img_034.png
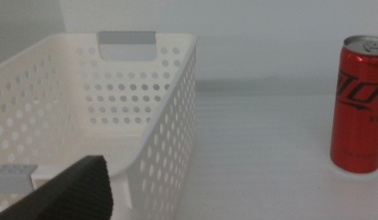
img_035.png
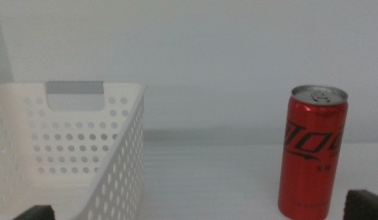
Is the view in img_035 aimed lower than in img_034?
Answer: No
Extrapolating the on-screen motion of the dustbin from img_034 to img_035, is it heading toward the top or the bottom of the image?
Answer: The bottom
